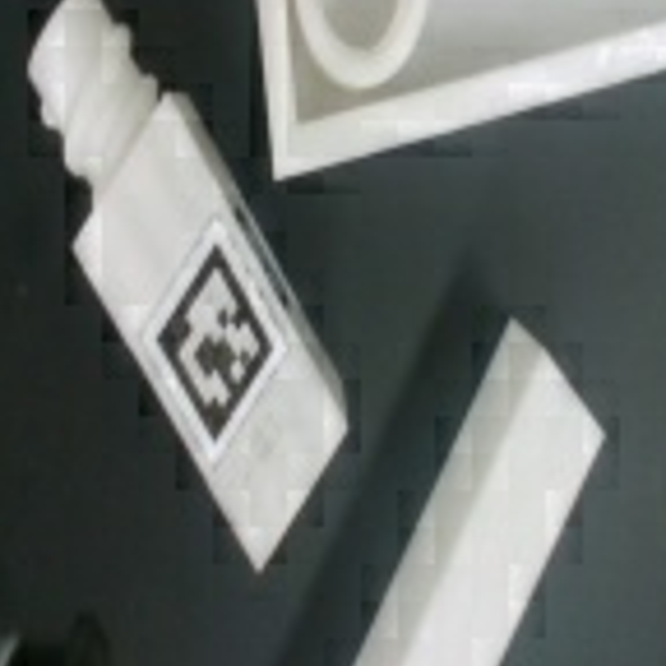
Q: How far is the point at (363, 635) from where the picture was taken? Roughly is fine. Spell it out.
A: twenty-two centimetres
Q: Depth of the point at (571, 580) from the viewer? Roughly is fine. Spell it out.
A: twenty-two centimetres
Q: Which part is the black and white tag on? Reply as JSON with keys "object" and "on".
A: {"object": "black and white tag", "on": "white block with a threaded end"}
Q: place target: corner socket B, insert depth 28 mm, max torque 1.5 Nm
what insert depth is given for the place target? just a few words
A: 28 mm
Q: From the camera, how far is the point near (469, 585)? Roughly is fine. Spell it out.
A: eighteen centimetres
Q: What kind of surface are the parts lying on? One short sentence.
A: They're on a plain, dark grey surface.
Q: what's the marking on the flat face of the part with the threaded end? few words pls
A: black and white square fiducial tag
